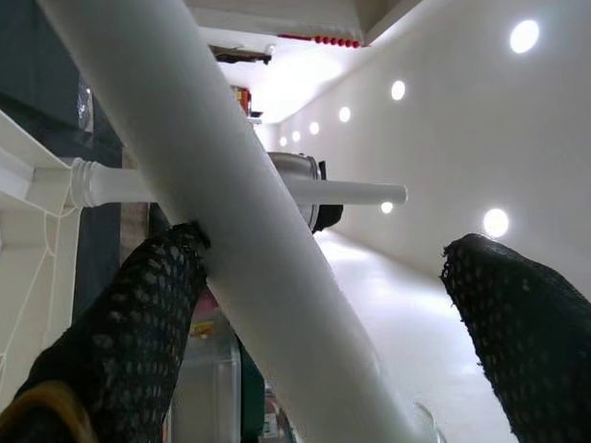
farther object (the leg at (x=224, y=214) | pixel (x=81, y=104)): pixel (x=81, y=104)
